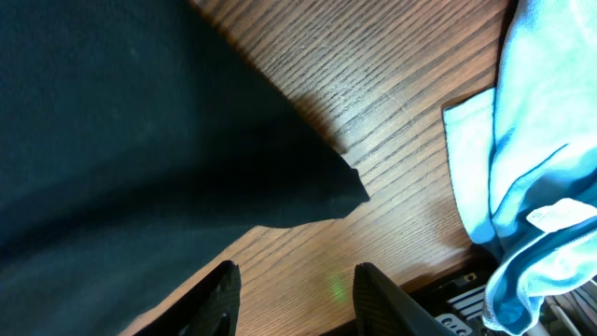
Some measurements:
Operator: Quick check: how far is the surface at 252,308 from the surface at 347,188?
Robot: 6.1 in
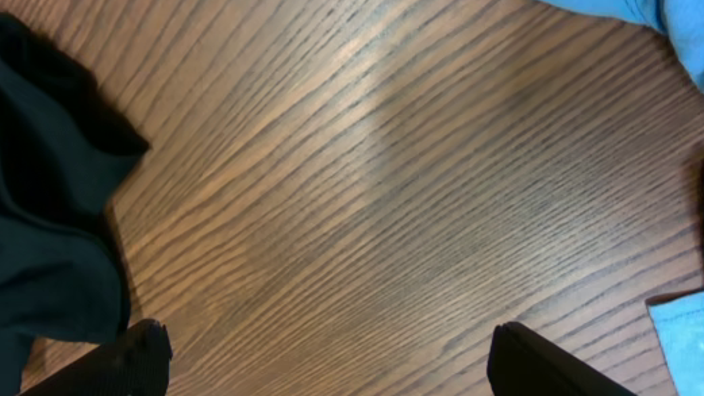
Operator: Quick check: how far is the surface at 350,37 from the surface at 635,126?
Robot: 5.3 in
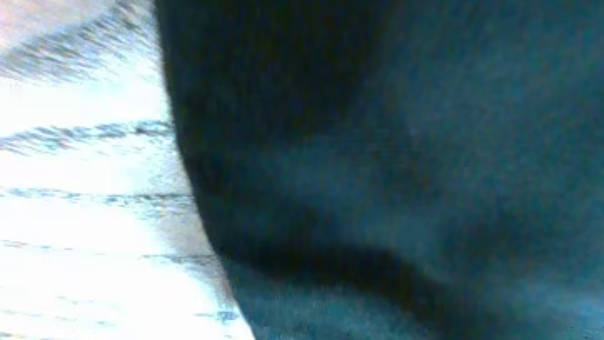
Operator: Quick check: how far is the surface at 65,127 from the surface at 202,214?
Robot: 0.9 in
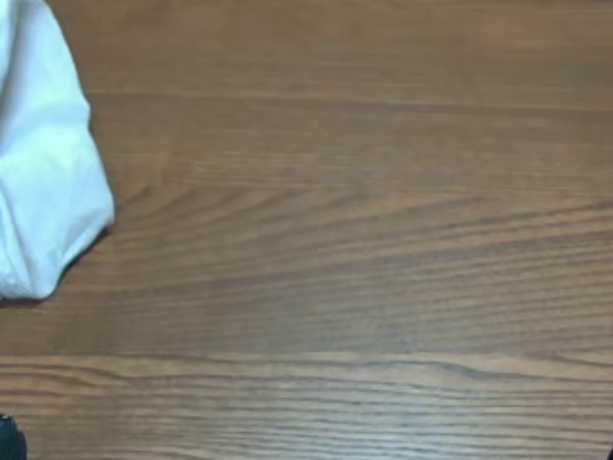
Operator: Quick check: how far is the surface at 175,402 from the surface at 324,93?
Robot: 10.4 in
